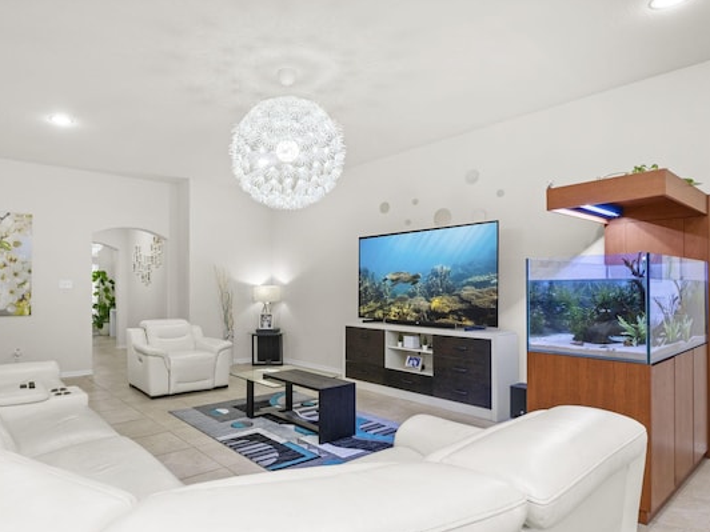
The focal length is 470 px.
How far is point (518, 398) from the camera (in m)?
4.086
